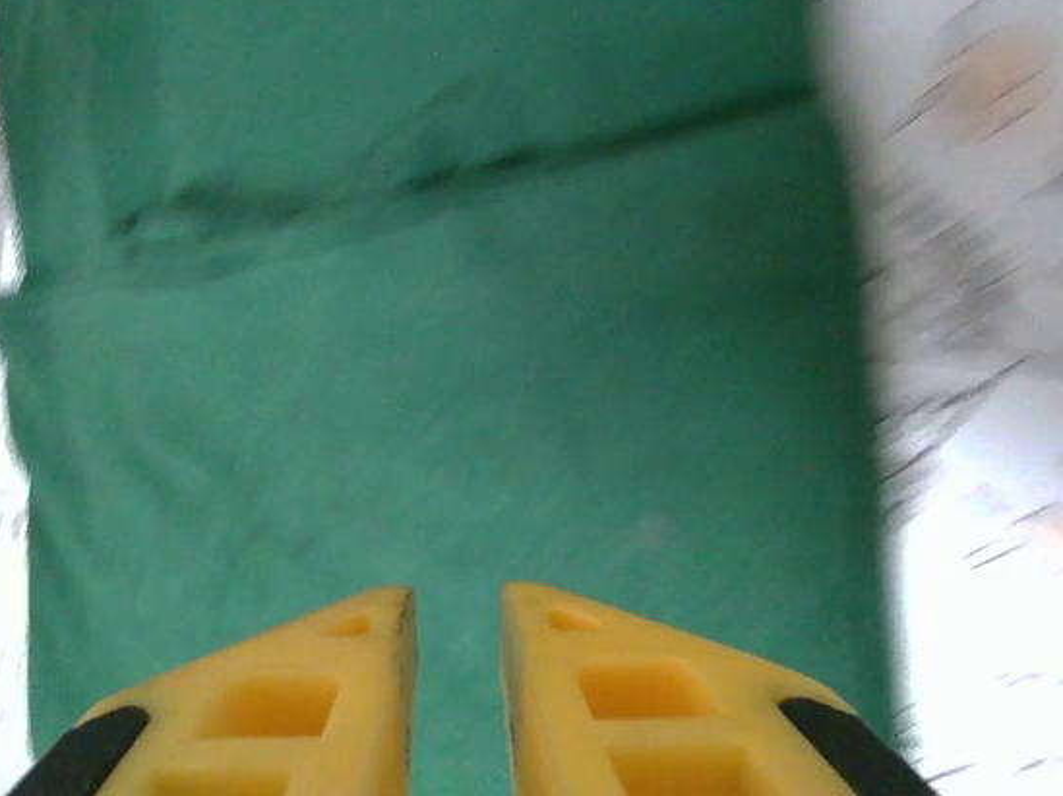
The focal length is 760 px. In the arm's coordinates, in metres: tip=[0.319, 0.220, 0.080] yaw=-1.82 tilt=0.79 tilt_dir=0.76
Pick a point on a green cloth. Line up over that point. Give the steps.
Green cloth: at (428, 184)
Going straight down, the gripper lands at: (662, 510)
Error right in the picture ≈ -0.051 m
Error up in the picture ≈ 0.063 m
Picture right, in the arm's axes = (cos(yaw), sin(yaw)) = (cos(-1.82), sin(-1.82)) = (-0.247, -0.969)
Picture up, in the arm's axes = (-sin(yaw), cos(yaw)) = (0.969, -0.247)
Move = error right × picture right + error up × picture up = -0.051 × (-0.247, -0.969) + 0.063 × (0.969, -0.247) = (0.074, 0.034) m
Goal = tip + move = (0.319, 0.220) + (0.074, 0.034) = (0.393, 0.254) m
Length of the move = √(0.074² + 0.034²) = 0.081 m
Lined up before the move (within 0.02 m)? 0.081 ≥ 0.02, so no
